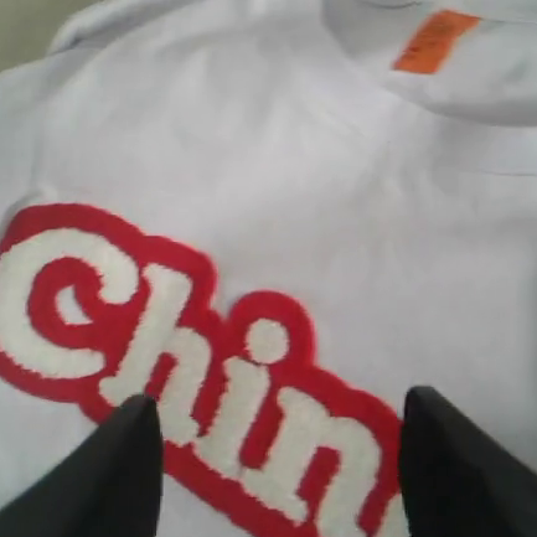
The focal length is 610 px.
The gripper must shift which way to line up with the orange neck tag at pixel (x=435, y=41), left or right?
Right
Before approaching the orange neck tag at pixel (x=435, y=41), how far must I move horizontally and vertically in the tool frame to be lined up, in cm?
Right 5.8 cm, then up 7.4 cm
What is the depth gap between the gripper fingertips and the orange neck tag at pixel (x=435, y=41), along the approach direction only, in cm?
~13.7 cm
